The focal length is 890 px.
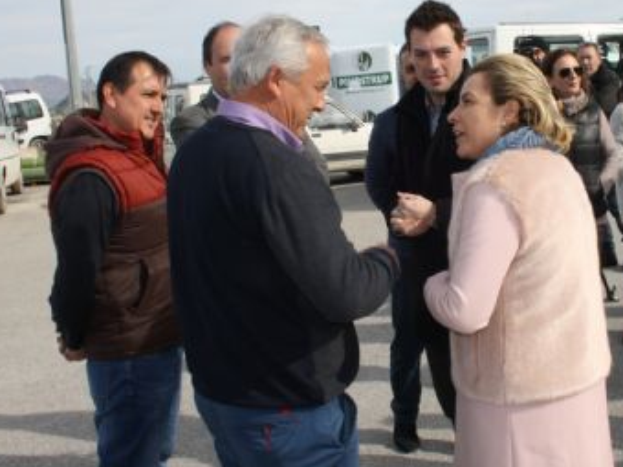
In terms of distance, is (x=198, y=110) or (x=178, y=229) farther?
(x=198, y=110)

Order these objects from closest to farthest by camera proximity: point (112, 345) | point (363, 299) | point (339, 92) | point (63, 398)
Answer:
1. point (363, 299)
2. point (112, 345)
3. point (63, 398)
4. point (339, 92)

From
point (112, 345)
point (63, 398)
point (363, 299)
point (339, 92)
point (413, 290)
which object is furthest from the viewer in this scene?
point (339, 92)

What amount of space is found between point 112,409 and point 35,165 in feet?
55.6

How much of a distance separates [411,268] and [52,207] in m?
1.35

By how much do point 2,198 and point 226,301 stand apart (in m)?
13.1

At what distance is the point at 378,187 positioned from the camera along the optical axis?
388cm

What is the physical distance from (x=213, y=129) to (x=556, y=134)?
2.97ft

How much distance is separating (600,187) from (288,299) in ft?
12.8

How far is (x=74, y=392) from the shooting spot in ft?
17.8

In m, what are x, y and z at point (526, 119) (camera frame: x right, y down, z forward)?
(0.57, -0.30, 2.29)

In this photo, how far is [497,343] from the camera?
2.19m

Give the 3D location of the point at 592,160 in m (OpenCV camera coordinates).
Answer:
(1.80, -0.46, 5.51)

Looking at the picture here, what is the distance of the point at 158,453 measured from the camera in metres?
2.98

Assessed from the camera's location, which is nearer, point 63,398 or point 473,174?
point 473,174

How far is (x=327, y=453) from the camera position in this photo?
7.18 feet

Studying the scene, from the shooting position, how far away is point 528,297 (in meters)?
2.15

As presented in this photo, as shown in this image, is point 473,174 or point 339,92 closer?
point 473,174

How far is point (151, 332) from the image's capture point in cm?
288

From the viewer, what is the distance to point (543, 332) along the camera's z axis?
2161 mm

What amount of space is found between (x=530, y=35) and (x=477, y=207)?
14.8 m

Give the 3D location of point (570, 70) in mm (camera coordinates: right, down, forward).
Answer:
(1681, -1058, 5584)

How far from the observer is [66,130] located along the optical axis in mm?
2919
